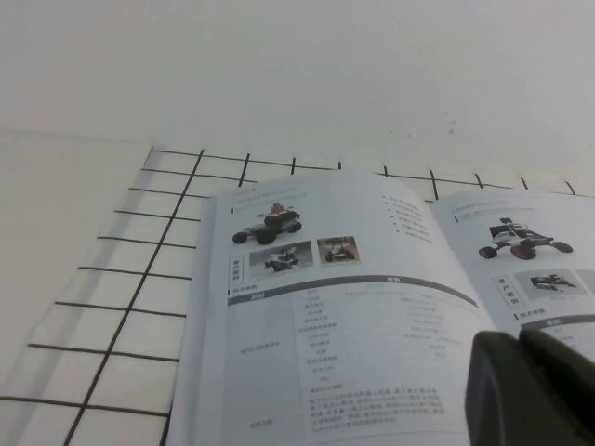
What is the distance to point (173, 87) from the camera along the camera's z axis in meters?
0.562

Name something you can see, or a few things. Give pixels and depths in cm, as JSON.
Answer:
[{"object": "book", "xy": [345, 316], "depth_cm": 35.2}]

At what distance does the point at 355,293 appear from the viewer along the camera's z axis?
0.370 metres

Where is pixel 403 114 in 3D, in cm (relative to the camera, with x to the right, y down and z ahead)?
(11.2, -11.8, 57.5)

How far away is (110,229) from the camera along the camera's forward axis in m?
0.459

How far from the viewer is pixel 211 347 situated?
352 mm

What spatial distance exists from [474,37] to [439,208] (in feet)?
0.532

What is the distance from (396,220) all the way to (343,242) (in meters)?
0.061

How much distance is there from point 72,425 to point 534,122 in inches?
19.73

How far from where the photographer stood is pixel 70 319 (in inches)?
14.59

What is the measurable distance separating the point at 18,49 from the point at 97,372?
36.0 centimetres

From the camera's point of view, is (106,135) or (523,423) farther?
(106,135)

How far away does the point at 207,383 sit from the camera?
330mm

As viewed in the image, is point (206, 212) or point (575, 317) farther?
point (206, 212)

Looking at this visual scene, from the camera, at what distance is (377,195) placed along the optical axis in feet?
1.583

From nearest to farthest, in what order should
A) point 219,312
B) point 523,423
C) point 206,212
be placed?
point 523,423, point 219,312, point 206,212

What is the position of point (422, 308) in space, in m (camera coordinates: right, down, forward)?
(0.083, 0.050, 0.363)

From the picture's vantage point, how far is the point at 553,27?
1.695 feet
